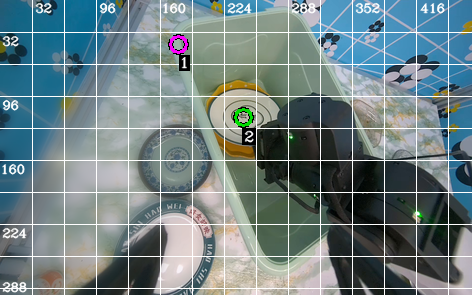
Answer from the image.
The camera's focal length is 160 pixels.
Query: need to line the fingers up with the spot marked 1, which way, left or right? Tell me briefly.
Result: Confirmed: left.
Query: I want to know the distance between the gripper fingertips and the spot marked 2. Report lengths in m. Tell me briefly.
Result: I'd put it at 0.344 m.
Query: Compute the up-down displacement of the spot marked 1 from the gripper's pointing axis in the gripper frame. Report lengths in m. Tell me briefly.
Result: 0.095 m up in the tool frame.
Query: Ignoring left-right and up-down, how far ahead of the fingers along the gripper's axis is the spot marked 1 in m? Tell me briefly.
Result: The spot marked 1: 0.212 m.
